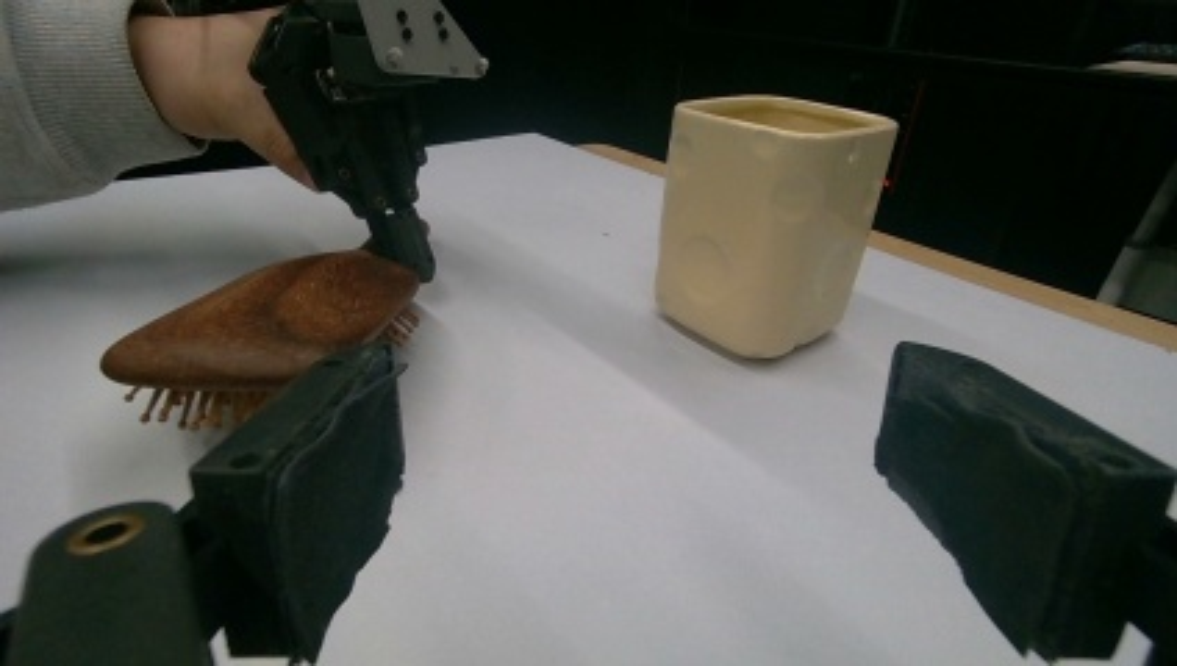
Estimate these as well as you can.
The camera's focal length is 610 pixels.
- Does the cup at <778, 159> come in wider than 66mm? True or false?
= true
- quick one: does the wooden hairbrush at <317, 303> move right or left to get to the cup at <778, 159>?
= right
